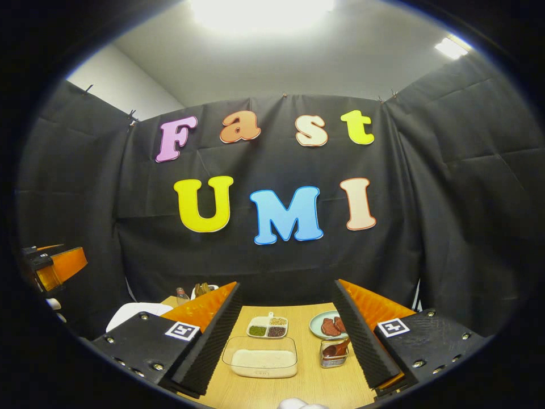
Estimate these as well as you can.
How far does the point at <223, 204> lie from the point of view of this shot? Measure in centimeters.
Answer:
Roughly 87.5 cm.
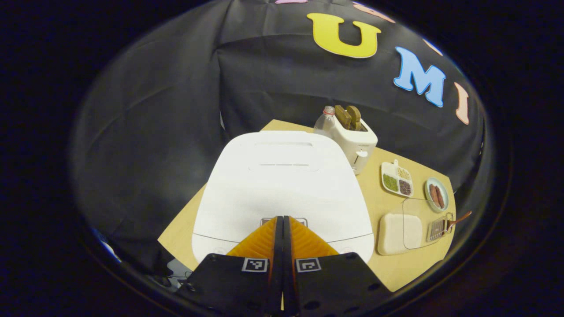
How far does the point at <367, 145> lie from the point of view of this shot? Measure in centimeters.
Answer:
Roughly 36.8 cm.
